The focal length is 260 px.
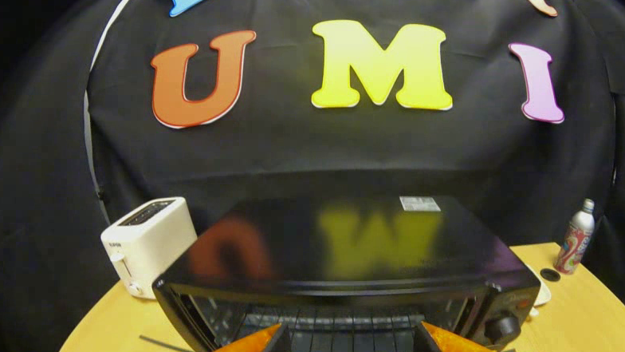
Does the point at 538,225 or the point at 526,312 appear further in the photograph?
the point at 538,225

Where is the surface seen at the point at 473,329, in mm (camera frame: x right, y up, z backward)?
(131, -140, -142)

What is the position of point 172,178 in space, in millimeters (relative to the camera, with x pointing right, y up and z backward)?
(-391, 11, -638)

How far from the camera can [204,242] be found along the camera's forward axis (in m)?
0.248

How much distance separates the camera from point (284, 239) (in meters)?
0.239

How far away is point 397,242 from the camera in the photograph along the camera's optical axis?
0.214m

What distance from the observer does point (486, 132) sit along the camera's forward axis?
0.525 meters

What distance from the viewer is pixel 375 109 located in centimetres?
57.9

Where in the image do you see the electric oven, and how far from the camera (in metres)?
(348,280), 0.164 metres

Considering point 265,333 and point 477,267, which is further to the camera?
point 477,267

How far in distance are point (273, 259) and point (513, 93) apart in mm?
710

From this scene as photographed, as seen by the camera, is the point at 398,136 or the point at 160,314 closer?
the point at 160,314

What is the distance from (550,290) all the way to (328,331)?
1.406 ft

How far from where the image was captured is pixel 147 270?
361 mm

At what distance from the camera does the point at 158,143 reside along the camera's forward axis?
62.2cm

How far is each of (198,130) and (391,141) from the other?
0.485 metres

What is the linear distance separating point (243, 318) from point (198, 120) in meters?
0.544

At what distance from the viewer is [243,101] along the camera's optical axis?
0.601 meters
